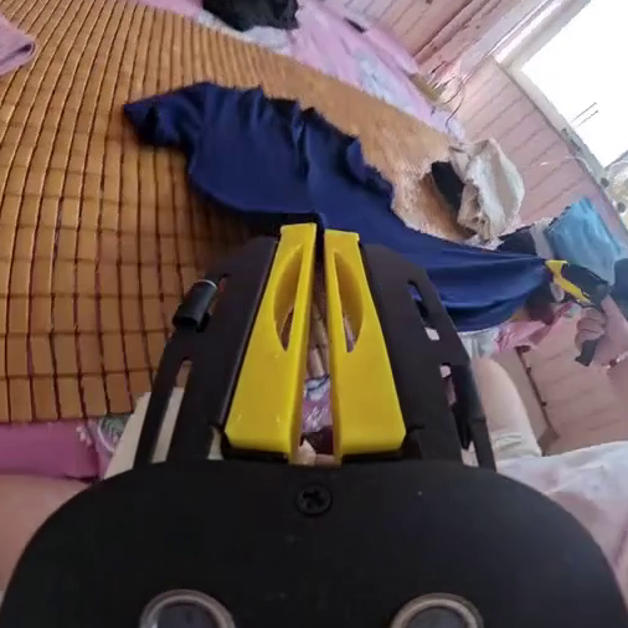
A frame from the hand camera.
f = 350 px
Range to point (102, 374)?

About 317 millimetres

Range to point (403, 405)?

About 72 millimetres

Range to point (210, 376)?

About 76 millimetres

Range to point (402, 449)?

About 69 millimetres

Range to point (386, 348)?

About 82 millimetres

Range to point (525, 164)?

About 1702 millimetres

